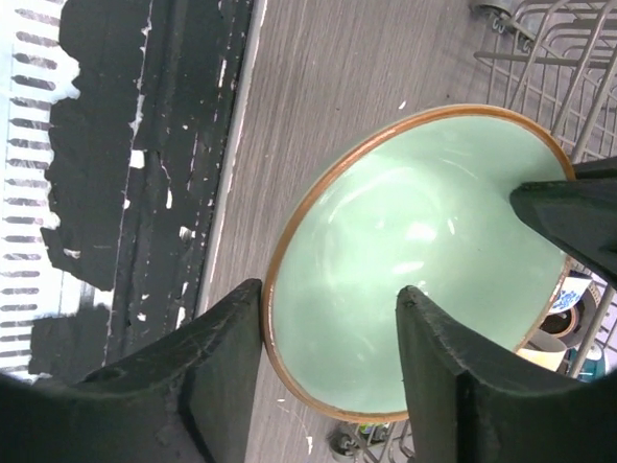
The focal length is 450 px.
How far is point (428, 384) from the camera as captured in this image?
0.307ft

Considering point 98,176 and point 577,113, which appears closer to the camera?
point 98,176

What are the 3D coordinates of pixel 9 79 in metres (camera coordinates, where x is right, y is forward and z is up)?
(-0.152, 0.241, 0.077)

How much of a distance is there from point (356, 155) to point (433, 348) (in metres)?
0.058

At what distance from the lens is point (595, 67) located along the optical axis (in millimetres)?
529

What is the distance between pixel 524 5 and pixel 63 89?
0.408 metres

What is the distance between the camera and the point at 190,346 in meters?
0.091

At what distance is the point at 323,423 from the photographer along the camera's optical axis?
1.607ft

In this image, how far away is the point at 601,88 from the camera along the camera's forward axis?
281 mm

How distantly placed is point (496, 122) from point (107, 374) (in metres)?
0.119

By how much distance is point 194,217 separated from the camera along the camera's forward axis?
32.4cm

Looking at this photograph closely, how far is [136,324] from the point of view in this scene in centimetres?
32.7

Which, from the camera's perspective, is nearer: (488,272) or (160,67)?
(488,272)

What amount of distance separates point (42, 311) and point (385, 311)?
22.6cm

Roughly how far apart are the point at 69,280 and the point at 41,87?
0.115m

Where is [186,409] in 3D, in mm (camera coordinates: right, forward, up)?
(-19, 71, -28)

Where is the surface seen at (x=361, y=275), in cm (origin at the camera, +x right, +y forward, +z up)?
(2.1, 17.1, -1.7)

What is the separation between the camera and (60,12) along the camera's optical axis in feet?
0.792

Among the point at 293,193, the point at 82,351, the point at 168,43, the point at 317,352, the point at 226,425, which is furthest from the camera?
the point at 293,193

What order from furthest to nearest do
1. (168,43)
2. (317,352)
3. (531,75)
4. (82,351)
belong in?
(531,75)
(82,351)
(168,43)
(317,352)

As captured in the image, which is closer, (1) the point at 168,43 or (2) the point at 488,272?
(2) the point at 488,272

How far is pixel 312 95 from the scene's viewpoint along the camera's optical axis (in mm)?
341

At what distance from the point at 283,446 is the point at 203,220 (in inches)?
10.78
